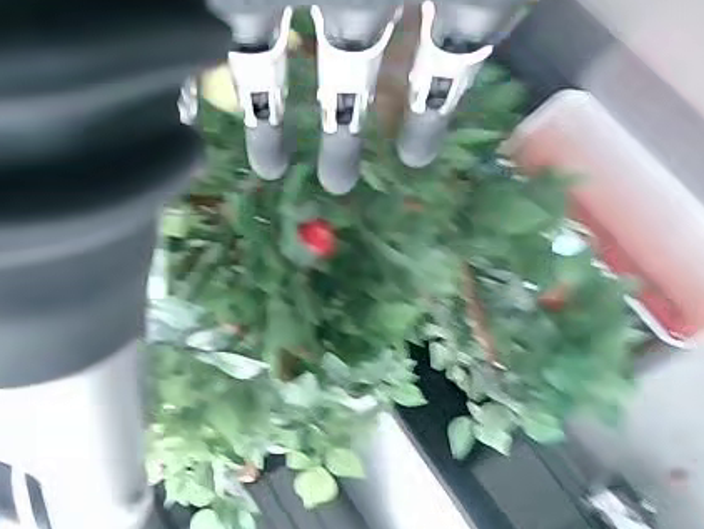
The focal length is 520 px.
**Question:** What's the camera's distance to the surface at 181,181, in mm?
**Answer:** About 92 millimetres.

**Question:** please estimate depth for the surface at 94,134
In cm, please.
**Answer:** About 8.2 centimetres.

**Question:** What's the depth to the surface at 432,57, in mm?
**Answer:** About 129 millimetres.

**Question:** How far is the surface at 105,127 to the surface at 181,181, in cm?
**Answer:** About 1.5 centimetres.

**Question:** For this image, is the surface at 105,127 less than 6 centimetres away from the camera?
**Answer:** Nope.

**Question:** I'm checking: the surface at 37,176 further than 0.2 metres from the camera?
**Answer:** Nope.

